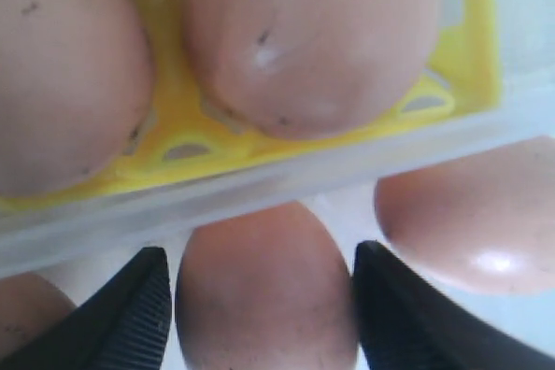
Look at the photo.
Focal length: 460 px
Query: Give the vertical distance between the gripper's pointing direction and the yellow tray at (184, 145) in the hand-mounted camera view.
[A] up: 43 mm
[B] down: 43 mm
Result: A
Query: In image terms, is the yellow tray left of the end effector?
[A] Yes
[B] No
Result: A
Query: how much distance between gripper fingers and the brown egg at (267, 317)
[A] 49 mm
[B] 27 mm
Result: B
